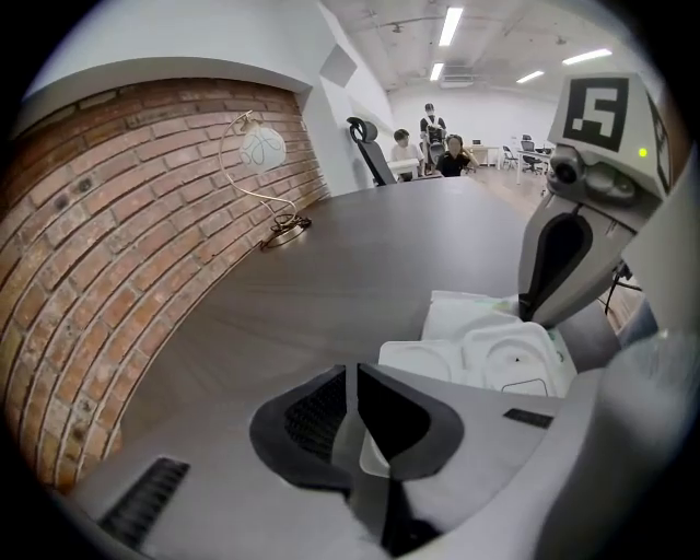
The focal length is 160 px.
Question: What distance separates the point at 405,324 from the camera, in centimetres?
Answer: 17.0 centimetres from the camera.

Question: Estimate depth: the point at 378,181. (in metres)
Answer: It's roughly 0.882 metres from the lens.

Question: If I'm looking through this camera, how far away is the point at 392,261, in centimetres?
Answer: Depth: 26.1 centimetres.

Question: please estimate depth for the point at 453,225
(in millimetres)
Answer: Looks like 295 millimetres.

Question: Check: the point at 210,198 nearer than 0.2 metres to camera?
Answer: no

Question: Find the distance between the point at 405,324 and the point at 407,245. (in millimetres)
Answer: Around 166 millimetres.

